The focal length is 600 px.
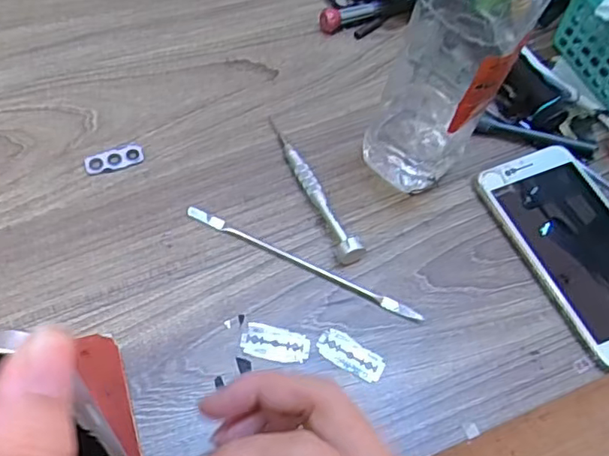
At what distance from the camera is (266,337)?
14.68 inches

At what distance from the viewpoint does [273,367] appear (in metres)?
0.366

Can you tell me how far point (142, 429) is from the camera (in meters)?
0.334

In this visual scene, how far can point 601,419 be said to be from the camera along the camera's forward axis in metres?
1.204

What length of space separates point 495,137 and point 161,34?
27.3 cm

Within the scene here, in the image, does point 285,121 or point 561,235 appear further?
point 561,235

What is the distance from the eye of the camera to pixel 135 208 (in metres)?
0.407

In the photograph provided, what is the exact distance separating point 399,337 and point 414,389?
0.034 m

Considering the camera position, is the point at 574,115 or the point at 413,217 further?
the point at 574,115

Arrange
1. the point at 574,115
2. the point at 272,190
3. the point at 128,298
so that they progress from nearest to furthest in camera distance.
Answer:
the point at 128,298 → the point at 272,190 → the point at 574,115

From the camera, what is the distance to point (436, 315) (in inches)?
15.66

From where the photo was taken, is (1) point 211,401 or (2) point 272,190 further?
(2) point 272,190

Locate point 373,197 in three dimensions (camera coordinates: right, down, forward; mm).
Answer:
(46, -20, 440)

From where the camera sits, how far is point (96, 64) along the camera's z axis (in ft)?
1.529

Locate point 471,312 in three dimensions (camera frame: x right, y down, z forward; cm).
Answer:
(10.5, 5.6, 40.6)

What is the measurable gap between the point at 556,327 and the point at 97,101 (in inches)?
14.07

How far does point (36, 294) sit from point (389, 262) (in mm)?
233

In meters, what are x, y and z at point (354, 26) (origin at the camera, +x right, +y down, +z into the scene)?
(0.037, -0.164, 0.520)

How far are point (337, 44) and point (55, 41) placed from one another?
227 millimetres

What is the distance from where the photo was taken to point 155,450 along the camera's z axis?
32.8 centimetres

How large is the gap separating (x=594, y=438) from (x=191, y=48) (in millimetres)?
1070

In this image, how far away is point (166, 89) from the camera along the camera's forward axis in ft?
1.522

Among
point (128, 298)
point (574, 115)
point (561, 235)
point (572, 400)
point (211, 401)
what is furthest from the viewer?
point (572, 400)
